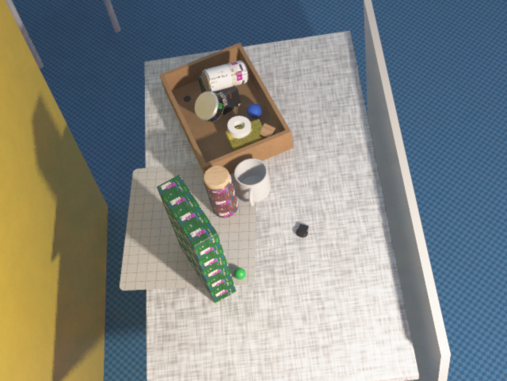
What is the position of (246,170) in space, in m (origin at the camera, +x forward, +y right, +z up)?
(2.335, -0.018, 0.055)

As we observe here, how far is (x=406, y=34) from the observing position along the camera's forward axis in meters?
3.612

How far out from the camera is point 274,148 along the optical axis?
7.773 ft

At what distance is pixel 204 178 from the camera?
2.195 metres

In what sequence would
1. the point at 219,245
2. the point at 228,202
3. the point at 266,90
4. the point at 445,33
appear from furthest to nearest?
1. the point at 445,33
2. the point at 266,90
3. the point at 228,202
4. the point at 219,245

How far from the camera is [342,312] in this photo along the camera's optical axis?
6.890 ft

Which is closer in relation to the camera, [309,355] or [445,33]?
[309,355]

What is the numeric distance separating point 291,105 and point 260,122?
0.429ft

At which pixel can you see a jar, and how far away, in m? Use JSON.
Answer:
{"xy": [220, 191], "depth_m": 2.192}

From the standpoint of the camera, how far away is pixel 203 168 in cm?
231.4

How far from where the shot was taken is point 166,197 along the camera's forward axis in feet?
6.593

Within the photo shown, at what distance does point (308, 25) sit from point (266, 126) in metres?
1.477

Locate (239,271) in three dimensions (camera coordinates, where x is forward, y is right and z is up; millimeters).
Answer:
(2167, -35, -206)

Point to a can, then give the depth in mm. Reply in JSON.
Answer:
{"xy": [209, 106], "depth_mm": 2411}

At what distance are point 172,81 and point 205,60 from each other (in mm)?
117

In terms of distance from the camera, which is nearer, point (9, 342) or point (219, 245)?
point (219, 245)

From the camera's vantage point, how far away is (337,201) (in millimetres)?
2283

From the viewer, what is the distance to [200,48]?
3.728 meters

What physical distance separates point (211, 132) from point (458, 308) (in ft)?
3.524
